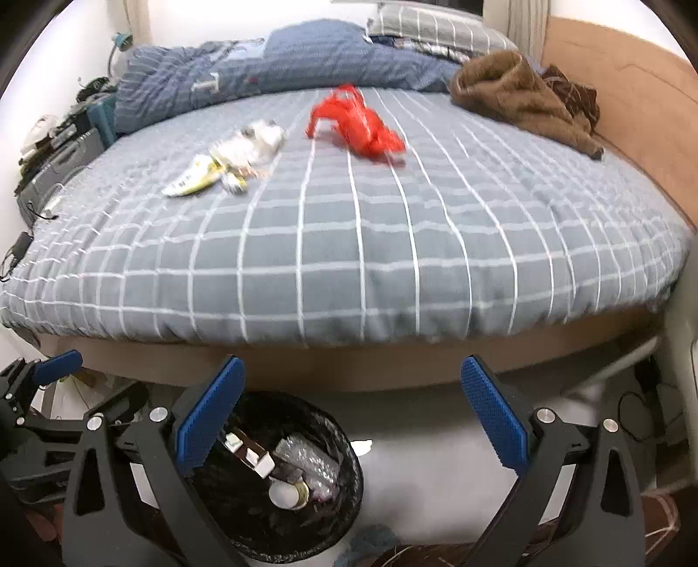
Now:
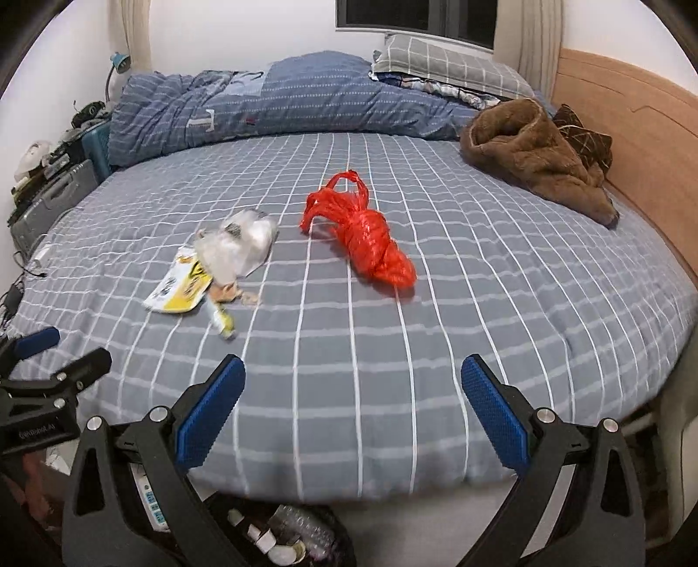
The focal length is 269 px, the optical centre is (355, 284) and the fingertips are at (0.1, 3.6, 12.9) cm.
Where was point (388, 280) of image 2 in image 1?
[382, 150]
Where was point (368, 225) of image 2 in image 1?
[364, 116]
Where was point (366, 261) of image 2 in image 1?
[363, 141]
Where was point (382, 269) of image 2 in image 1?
[377, 142]
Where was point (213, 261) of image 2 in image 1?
[230, 154]
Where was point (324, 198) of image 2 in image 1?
[326, 106]
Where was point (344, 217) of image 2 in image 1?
[343, 114]
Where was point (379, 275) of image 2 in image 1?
[375, 147]
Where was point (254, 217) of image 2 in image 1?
[265, 124]
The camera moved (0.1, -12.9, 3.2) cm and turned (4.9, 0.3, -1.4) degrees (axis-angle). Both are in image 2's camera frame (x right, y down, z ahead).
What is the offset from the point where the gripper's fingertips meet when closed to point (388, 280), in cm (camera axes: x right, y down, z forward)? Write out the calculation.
Same point in image 1: (382, 150)
Lens distortion: too large to triangulate
Estimated depth: about 27.1 cm
Right of the camera = (x - centre x) * depth / focal length = (388 - 355) * 27.1 / 269 = 3.3 cm
Down from the camera = (y - centre y) * depth / focal length = (280 - 284) * 27.1 / 269 = -0.4 cm
Offset = (right, down, depth) - fingertips = (3.3, -0.4, 27.1) - (0.1, 3.6, 12.9) = (3.2, -4.0, 14.2) cm
If I closed now, would that point be between the fingertips? no
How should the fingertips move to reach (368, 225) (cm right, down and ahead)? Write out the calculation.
Same point in image 1: (364, 116)
Lens distortion: too large to triangulate
Estimated depth: about 28.5 cm
Right of the camera: about 1.4 cm
Down from the camera: about -6.4 cm
Offset = (right, down, depth) - fingertips = (1.4, -6.4, 28.5) - (0.1, 3.6, 12.9) = (1.3, -10.0, 15.6) cm
If I closed now, would that point be between the fingertips? no
